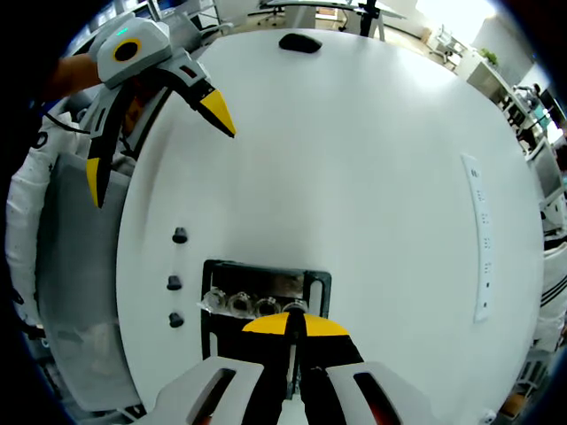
1. does the spot at (135, 180) sit closer to the lens than the spot at (198, 320) does
No
2. Depth-wise, which is further back, the spot at (246, 124) or the spot at (204, 243)? Tell me briefly.
The spot at (246, 124).
3. Less than 100 mm between the lens and the spot at (427, 95)?
No
4. How much farther than the spot at (415, 235) is the spot at (399, 88) from the camera? Roughly is fine. Answer in a sentence.
My estimate is 54 mm.
